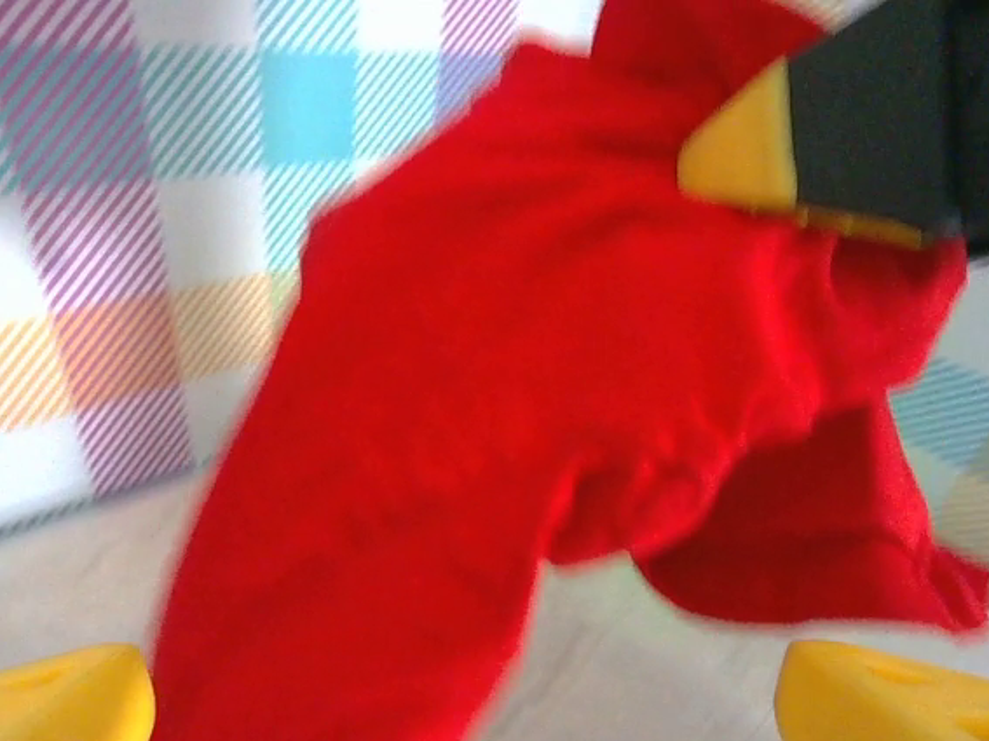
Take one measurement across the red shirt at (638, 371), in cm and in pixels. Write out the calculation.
Real span ~ 21.7 cm
Edge pixels: (186, 537), (964, 253)
Span in pixels = sqrt((964 - 186)**2 + (537 - 253)**2) = 828 px
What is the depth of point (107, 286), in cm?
51.5
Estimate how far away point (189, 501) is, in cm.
58.7
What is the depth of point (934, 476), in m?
0.650
